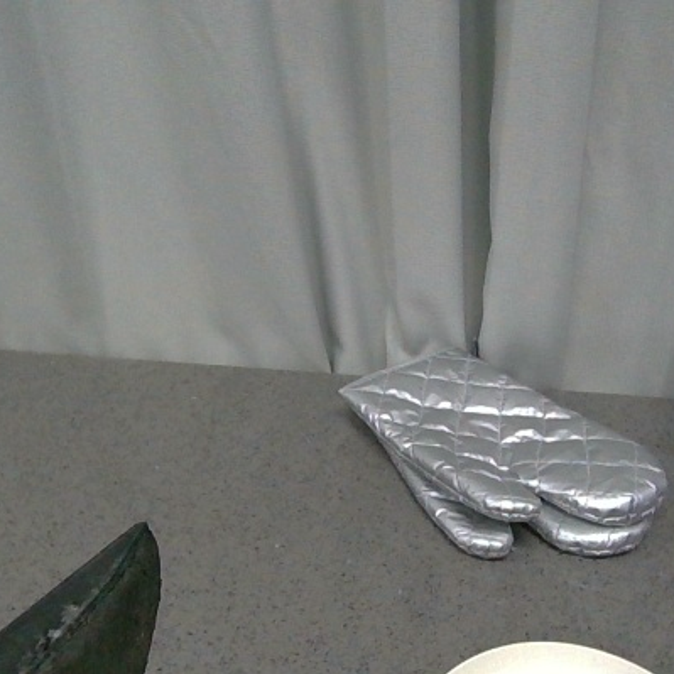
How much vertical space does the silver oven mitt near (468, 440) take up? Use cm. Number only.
5.1
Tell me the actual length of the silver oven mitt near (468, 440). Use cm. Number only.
26.9
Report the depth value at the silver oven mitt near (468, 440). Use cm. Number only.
55.6
